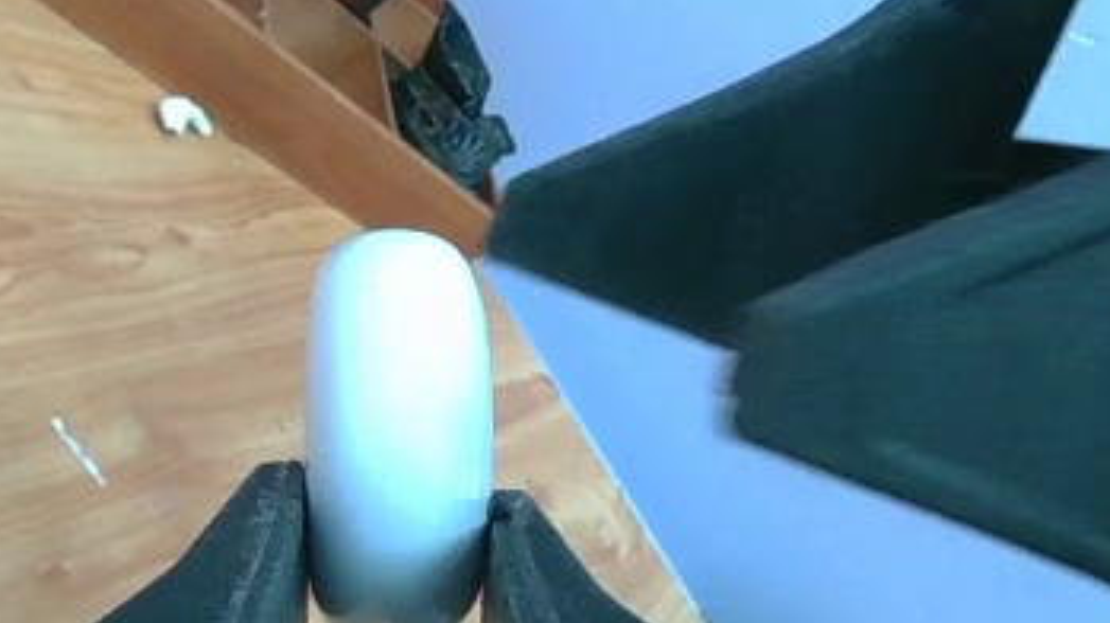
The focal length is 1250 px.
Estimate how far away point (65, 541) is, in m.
0.366
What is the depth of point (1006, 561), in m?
0.716
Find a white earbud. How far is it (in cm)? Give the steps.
Pixel: (399, 395)
Edges: (306, 440), (491, 440)
Span in pixels = 491 - 306 = 185 px
True span: about 1.9 cm
Distance from the camera = focal length * true span / span in pixels = 1250 * 1.9 / 185 = 12.8 cm
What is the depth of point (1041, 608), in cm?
71.1
